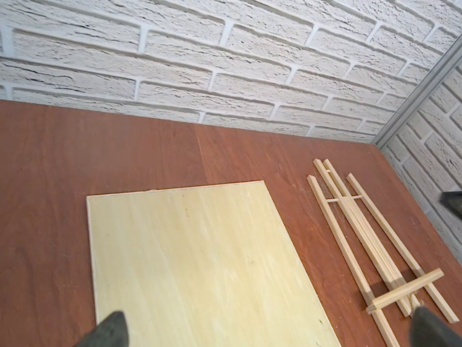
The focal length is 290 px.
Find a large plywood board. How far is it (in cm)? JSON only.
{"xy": [197, 261], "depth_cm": 41.3}
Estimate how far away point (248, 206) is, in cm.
52.0
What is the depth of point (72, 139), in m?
0.46
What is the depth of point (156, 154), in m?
0.51
